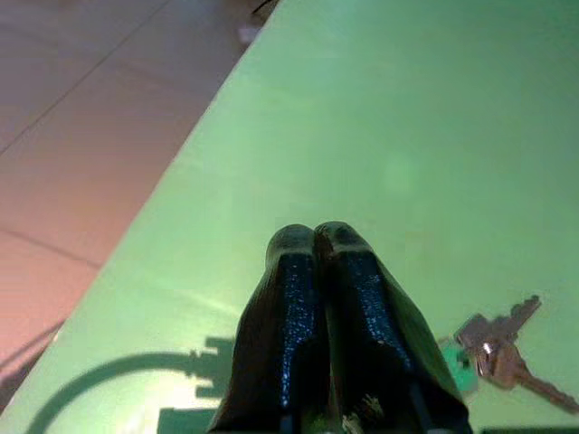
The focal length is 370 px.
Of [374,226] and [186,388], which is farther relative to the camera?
[374,226]

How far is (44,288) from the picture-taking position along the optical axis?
66.6cm

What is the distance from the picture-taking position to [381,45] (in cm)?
22.9

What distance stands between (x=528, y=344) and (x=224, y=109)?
170 millimetres

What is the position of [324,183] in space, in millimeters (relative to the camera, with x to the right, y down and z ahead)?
(16, -16, 169)

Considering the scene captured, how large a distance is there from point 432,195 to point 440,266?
37 millimetres

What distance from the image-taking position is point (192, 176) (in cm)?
16.3

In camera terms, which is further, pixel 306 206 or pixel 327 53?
pixel 327 53

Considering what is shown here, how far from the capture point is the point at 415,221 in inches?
6.48

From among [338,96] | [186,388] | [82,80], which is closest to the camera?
[186,388]

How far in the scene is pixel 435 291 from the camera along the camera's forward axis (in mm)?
147

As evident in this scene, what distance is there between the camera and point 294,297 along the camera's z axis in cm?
6.5

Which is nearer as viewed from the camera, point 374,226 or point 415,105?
point 374,226

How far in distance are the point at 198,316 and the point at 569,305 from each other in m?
0.153

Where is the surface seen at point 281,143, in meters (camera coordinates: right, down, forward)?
(-0.004, -0.036, 0.179)

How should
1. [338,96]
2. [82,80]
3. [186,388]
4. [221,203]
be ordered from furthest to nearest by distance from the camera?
1. [82,80]
2. [338,96]
3. [221,203]
4. [186,388]

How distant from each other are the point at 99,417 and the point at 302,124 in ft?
0.485

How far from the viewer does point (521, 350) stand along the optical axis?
0.458 ft

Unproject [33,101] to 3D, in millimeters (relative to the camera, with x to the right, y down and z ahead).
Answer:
(-625, -281, 877)

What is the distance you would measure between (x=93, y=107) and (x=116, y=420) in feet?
3.086

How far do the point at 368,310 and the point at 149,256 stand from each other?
0.104m

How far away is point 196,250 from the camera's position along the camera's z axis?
14.5 cm

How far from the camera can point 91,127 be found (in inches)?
33.71
